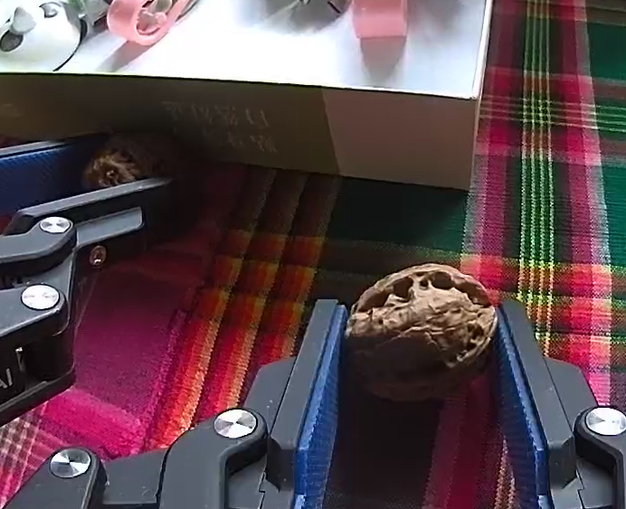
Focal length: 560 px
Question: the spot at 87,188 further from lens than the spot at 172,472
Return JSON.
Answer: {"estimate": true}

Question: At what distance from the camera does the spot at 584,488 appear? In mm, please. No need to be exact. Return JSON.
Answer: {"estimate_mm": 68}

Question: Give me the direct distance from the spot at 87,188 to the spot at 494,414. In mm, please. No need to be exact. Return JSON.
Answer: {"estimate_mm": 123}

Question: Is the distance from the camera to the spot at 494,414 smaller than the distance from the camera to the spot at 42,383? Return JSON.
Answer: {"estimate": false}

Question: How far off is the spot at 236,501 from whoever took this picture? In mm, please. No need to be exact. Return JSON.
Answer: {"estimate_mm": 74}

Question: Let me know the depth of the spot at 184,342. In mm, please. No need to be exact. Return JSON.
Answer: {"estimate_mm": 141}

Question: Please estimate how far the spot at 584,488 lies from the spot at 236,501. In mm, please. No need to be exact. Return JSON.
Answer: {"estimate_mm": 49}

